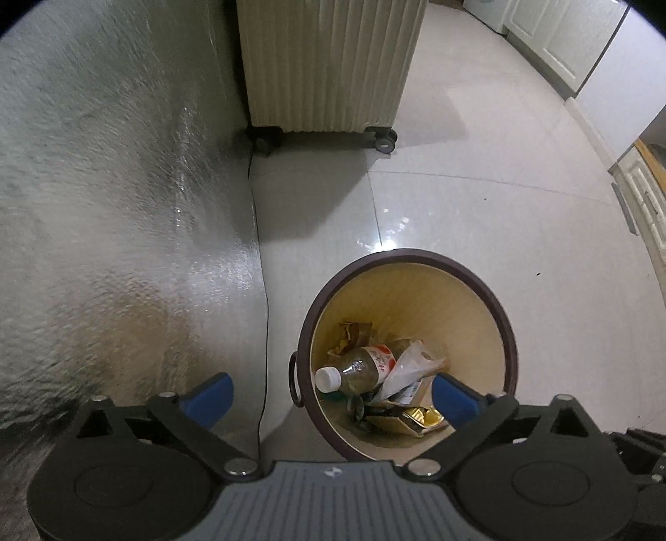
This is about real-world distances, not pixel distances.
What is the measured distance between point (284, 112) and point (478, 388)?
66.7cm

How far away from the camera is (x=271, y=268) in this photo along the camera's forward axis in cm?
61.1

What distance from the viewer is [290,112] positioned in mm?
604

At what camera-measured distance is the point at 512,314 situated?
616 mm

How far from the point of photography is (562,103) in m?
1.030

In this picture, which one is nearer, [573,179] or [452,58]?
[573,179]

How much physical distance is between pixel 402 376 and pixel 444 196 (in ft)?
1.667

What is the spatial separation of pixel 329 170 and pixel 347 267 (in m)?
0.470

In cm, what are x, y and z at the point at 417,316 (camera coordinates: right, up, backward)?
(12.5, -1.9, -44.7)

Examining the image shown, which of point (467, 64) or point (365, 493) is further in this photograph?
point (467, 64)

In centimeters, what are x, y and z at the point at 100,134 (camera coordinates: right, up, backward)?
(-13.2, 9.7, -12.0)

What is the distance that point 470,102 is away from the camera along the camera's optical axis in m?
0.879

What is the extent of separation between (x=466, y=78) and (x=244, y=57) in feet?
3.253

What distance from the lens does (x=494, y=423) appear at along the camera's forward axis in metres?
0.076

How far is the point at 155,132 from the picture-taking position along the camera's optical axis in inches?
7.57

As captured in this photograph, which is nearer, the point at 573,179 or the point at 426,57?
the point at 573,179

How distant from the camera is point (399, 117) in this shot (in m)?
0.799
